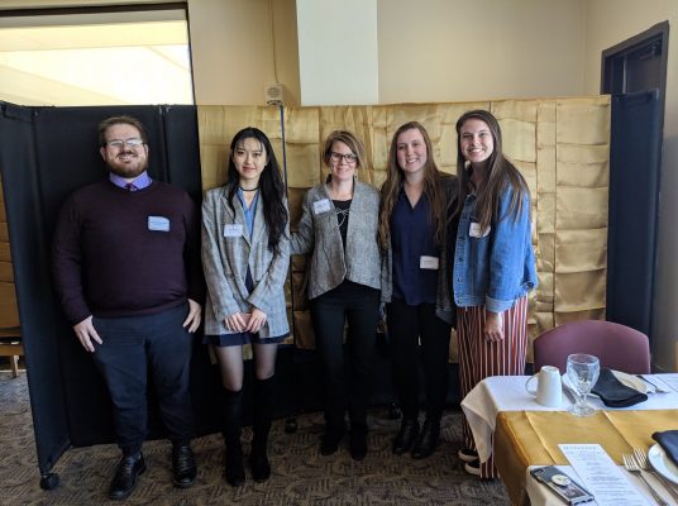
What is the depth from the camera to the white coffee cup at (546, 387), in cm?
139.0
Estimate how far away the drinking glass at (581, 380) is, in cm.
134.2
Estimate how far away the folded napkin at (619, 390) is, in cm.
139.9
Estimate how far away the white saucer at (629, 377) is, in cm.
147.0
